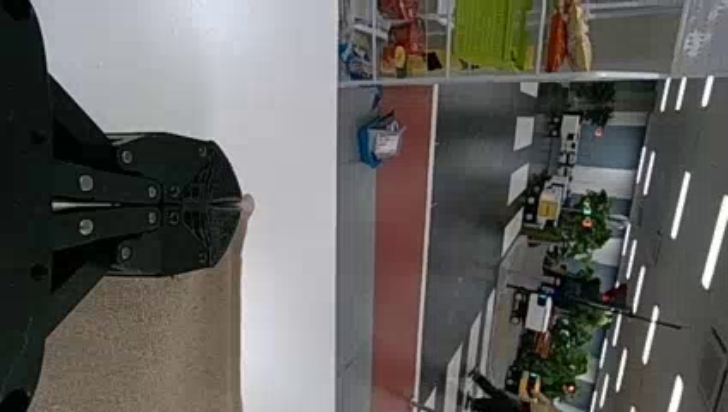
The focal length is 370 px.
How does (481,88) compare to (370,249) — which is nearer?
(370,249)

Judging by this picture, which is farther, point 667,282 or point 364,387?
point 667,282

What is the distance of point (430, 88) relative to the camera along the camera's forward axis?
111.13 inches

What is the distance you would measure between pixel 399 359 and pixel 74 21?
319.2cm

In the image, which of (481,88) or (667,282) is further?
(667,282)

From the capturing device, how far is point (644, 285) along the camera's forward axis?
26.823ft

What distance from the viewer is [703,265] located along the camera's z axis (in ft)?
16.902

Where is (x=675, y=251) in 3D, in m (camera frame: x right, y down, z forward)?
(5.478, 0.830, 6.473)

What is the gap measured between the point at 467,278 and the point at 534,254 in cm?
504.8

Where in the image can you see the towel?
(155, 335)

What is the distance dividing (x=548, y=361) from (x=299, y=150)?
1091.6cm

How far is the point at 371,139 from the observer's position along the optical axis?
1981 mm

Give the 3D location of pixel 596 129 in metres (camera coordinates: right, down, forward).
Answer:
(7.603, -2.449, 12.069)

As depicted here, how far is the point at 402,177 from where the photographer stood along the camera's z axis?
263.8cm

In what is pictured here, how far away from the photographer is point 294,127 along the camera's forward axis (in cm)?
41.4

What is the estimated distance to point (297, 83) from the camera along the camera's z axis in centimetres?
41.0

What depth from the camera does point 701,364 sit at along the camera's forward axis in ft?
15.127

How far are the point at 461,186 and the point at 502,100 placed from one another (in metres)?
1.809
